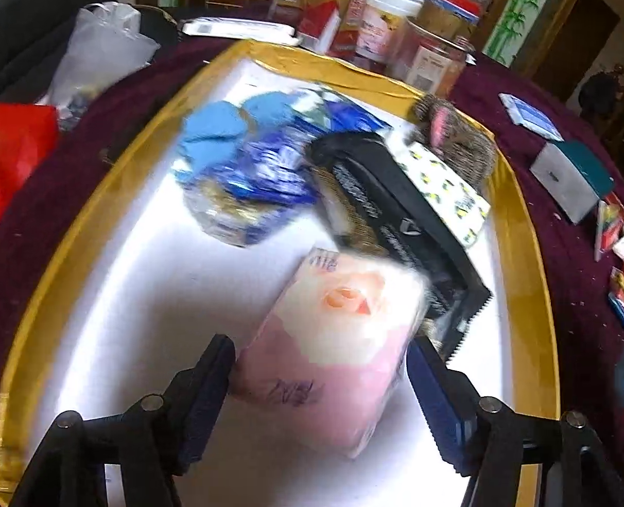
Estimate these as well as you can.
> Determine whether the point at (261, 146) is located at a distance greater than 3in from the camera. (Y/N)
Y
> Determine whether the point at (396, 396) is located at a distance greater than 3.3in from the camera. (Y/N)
Y
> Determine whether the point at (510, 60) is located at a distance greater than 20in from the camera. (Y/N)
Y
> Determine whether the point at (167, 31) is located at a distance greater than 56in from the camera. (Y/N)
N
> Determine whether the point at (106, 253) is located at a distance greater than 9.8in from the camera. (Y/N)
N
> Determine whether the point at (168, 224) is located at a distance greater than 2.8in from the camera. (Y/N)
Y
